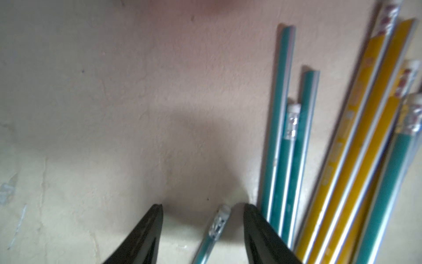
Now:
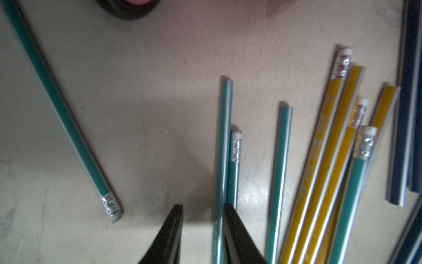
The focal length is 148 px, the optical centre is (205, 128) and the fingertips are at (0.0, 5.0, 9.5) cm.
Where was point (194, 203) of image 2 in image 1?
[200, 180]
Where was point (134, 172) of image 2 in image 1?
[135, 143]
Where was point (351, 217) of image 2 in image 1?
[388, 207]
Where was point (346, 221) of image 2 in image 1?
[381, 212]
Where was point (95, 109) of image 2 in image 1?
[95, 72]
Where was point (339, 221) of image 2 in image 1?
[372, 212]
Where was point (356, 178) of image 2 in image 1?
[398, 159]
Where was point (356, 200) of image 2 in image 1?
[397, 187]
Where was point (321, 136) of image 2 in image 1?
[355, 107]
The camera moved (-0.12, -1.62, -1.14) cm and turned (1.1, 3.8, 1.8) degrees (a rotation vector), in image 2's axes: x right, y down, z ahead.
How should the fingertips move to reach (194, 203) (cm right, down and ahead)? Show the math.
Match in image 1: (200, 180)
Lens distortion: small, but non-square pixels can throw off triangulation
Depth ≈ 10.4 cm
Right of the camera ≈ -0.8 cm
Down from the camera ≈ 4.9 cm
Offset = (right, down, depth) - fingertips = (-0.8, 4.9, 10.4) - (0.0, 5.0, 9.5) = (-0.8, -0.1, 0.9) cm
Between the fingers? maybe
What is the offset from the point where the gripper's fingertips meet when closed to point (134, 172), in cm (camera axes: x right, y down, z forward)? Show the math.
Match in image 1: (135, 143)
Lens distortion: small
Without the rotation = (135, 143) rotated by (-1.1, -3.8, -1.8) degrees = (123, 149)
Parallax in y = 149 - 172 = -23 px
Pixels from centre = 149 - 128 = 21 px
Depth = (focal length × move down - pixels from centre × move ahead) / parallax = (148 × (-1.62) - 21 × (-1.14)) / (-23) = (-239.76 - (-23.94)) / (-23) = -215.82 / (-23) = 9.4 cm
Right of the camera ≈ -4.5 cm
Down from the camera ≈ 2.6 cm
Offset = (right, down, depth) - fingertips = (-4.5, 2.6, 9.4) - (0.0, 5.0, 9.5) = (-4.5, -2.4, -0.1) cm
Between the fingers? no
